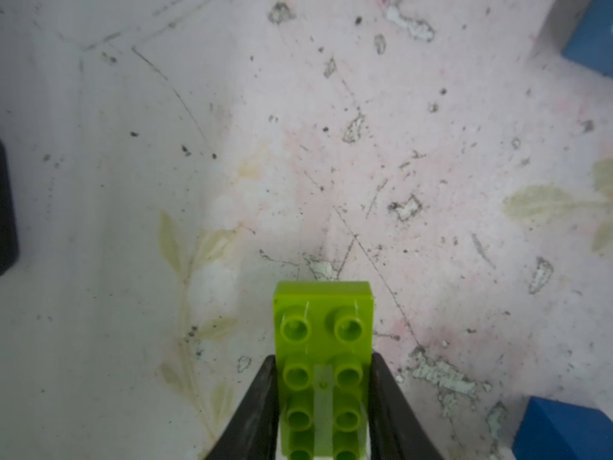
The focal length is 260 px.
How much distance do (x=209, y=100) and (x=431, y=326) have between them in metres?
0.138

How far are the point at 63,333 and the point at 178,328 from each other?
0.073 m

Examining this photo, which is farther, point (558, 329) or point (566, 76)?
point (558, 329)

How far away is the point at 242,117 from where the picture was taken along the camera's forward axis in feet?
0.367

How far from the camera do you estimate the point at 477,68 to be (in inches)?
3.61

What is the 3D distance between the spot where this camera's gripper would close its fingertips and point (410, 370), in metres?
0.055

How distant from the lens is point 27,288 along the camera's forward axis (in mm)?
155

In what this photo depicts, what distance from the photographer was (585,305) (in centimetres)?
10.3

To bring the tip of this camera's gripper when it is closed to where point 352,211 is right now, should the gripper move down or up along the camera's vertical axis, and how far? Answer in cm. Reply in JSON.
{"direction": "up", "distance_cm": 5.6}

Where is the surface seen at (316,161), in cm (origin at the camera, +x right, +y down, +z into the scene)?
(0.5, -2.7, 11.0)

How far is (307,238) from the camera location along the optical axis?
0.119 metres

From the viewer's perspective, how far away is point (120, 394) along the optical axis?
0.530ft

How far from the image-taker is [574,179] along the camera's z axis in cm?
9.4

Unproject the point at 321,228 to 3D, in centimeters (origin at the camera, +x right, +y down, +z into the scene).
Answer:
(0.7, -0.1, 11.7)

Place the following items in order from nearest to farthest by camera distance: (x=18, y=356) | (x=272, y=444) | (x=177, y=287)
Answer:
(x=272, y=444) → (x=177, y=287) → (x=18, y=356)

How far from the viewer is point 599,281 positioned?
0.100m

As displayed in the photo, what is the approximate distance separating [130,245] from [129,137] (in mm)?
49

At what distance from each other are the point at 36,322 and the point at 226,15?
0.616 ft

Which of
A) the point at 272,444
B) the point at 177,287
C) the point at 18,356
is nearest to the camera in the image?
the point at 272,444

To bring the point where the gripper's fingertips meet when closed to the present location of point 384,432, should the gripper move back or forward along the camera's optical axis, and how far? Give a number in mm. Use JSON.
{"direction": "back", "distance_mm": 27}

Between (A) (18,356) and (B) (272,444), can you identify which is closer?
(B) (272,444)

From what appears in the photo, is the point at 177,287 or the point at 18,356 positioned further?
the point at 18,356

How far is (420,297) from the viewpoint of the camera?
0.378ft

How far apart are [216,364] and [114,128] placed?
0.120m

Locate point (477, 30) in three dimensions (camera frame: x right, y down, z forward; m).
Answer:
(0.063, -0.069, 0.089)

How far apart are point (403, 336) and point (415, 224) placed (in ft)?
0.168

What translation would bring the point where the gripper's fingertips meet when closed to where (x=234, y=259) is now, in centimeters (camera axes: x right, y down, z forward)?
(-4.1, -3.5, 3.2)
